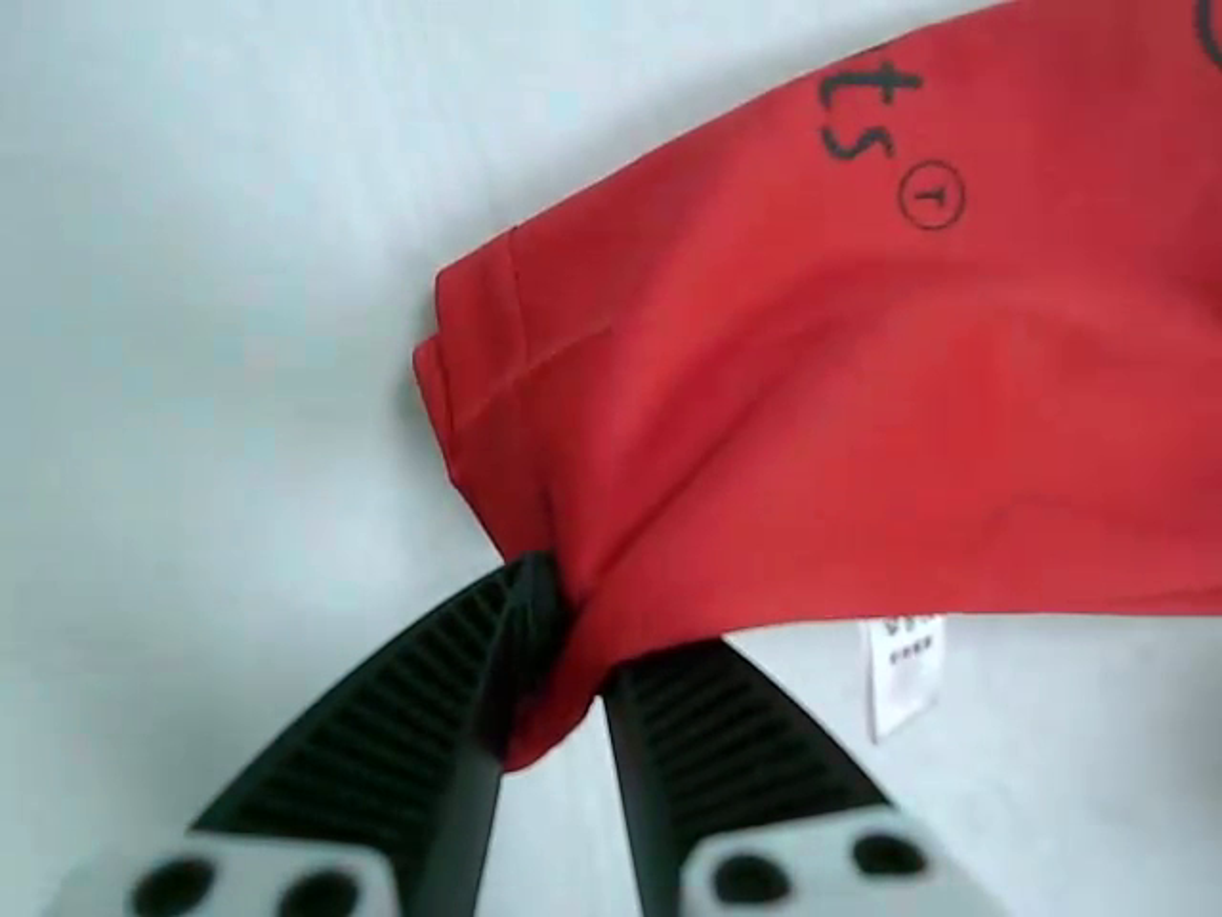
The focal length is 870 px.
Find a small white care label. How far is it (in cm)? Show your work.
Position in the image: (904, 658)
Endpoints: (867, 680), (941, 678)
Size in the image = sqrt((941 - 867)^2 + (680 - 678)^2) = 74 px
Physical size ≈ 1.6 cm
Distance from the camera = focal length * physical size / size in the image = 870 * 1.6 / 74 = 18.8 cm
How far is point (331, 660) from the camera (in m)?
0.196
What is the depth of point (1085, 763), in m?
0.198
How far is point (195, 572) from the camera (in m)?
0.188
